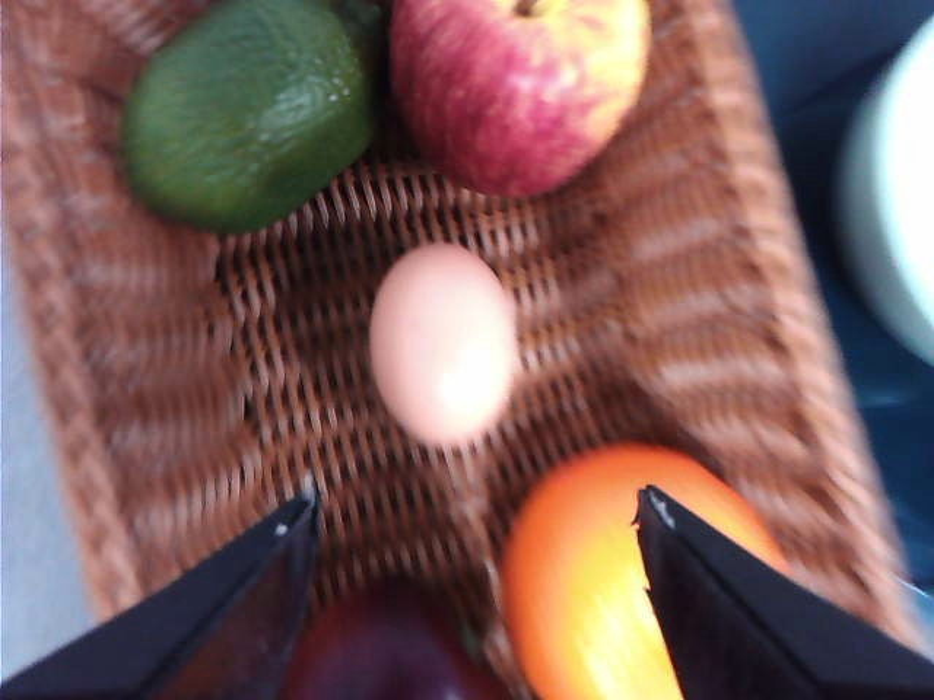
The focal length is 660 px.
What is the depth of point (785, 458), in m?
0.191
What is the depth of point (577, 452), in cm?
22.7
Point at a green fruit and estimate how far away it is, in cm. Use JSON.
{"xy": [251, 110], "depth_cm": 16.8}
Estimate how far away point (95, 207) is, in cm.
17.7
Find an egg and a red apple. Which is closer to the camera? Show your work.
Egg: pixel (442, 321), depth ~ 18.5 cm
Red apple: pixel (514, 91), depth ~ 16.2 cm
Depths: 16.2 < 18.5
Closer: red apple
